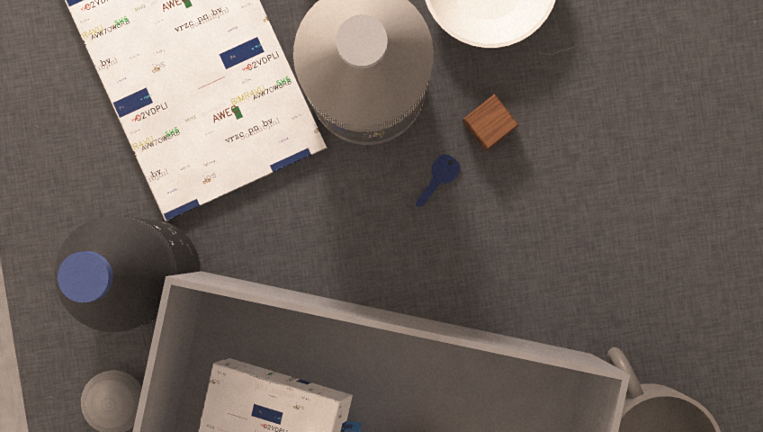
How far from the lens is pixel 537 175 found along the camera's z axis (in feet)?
4.477

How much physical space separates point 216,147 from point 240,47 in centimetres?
7.7

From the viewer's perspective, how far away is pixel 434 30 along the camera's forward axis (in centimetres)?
136.7

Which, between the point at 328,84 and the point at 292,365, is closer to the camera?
the point at 328,84

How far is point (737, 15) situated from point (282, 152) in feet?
1.177

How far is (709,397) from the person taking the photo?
136.2cm

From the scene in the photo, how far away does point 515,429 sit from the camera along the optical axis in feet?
4.457

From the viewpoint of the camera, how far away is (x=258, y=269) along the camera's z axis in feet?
4.475

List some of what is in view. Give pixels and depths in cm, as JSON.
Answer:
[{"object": "cube", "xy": [489, 122], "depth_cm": 133.6}, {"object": "ball", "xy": [111, 401], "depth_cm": 131.6}]

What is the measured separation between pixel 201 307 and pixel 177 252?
13.0 centimetres

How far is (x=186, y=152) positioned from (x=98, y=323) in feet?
0.741

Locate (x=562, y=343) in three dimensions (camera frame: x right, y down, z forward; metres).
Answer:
(0.137, 0.096, 1.363)

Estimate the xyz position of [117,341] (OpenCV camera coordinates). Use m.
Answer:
(-0.199, 0.095, 1.364)

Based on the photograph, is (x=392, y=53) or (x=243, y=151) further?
(x=243, y=151)

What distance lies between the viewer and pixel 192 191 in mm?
1354

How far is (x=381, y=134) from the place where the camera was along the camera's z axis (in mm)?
1260

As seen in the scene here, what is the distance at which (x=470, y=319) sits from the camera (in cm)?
136.3
